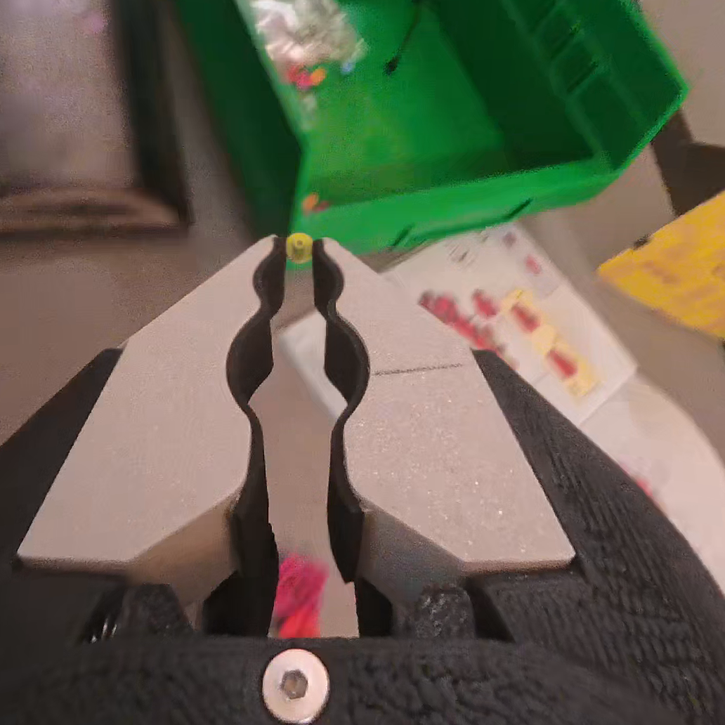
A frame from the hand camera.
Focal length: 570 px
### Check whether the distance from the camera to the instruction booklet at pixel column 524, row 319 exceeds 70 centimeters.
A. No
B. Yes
A.

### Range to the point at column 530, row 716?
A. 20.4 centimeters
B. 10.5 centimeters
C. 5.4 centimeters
C.

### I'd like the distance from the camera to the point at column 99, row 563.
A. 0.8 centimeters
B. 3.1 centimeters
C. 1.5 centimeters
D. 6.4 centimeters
D.

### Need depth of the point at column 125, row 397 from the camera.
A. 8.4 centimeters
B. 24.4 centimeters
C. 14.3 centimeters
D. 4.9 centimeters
A.

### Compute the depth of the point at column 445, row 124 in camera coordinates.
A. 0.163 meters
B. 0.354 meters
B.

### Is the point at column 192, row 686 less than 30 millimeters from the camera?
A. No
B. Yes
A.

